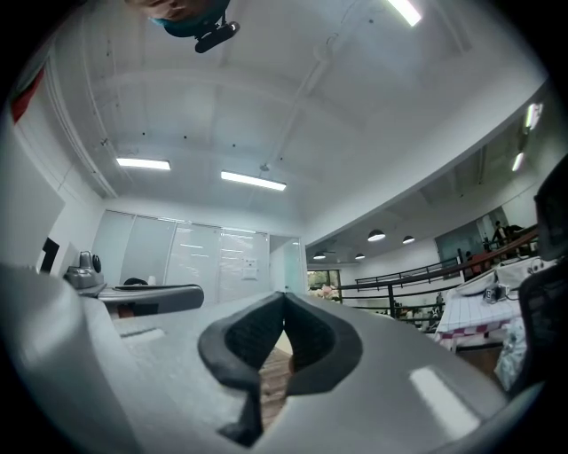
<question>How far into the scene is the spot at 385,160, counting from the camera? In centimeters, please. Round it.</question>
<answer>183 centimeters</answer>
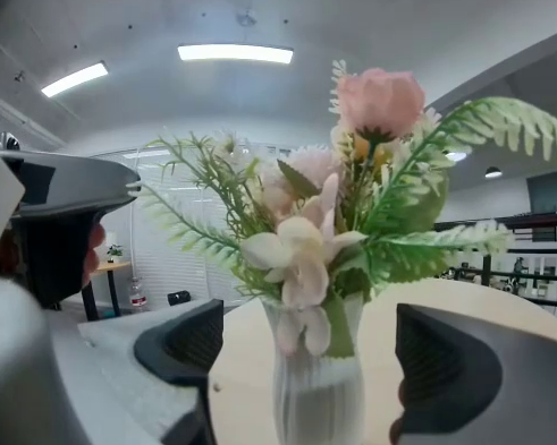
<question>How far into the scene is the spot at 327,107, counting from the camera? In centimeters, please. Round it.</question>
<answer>275 centimeters</answer>
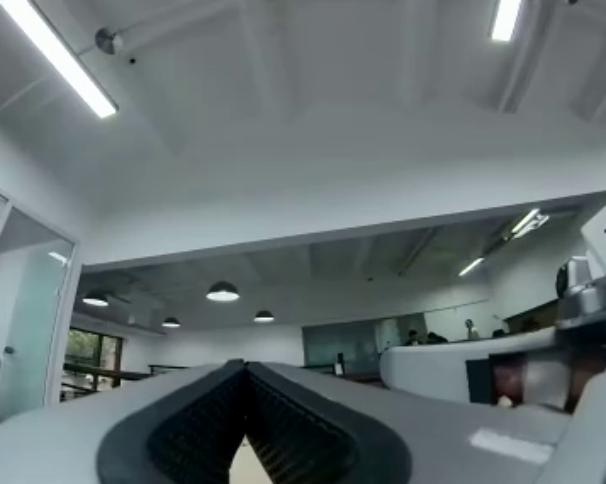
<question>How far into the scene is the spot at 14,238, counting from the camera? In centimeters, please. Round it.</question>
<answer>156 centimeters</answer>
